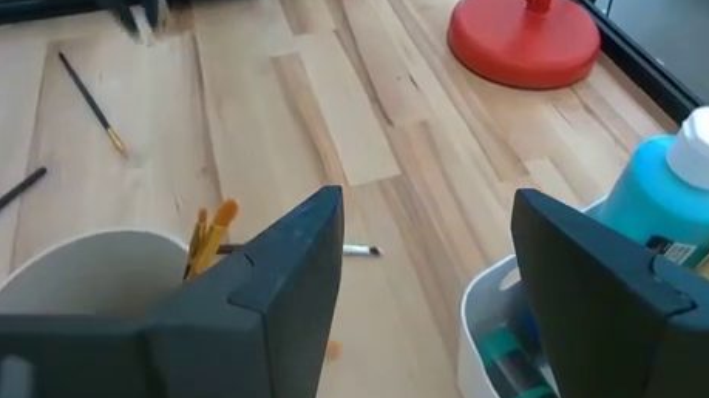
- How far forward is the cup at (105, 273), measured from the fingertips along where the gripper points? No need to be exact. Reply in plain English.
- Counting only the direction the gripper points, the cup at (105, 273) is ahead of the jaw tips by 9 cm.
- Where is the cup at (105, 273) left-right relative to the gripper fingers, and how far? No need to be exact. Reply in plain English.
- The TCP must translate sideways to align with the cup at (105, 273), by 13 cm left.
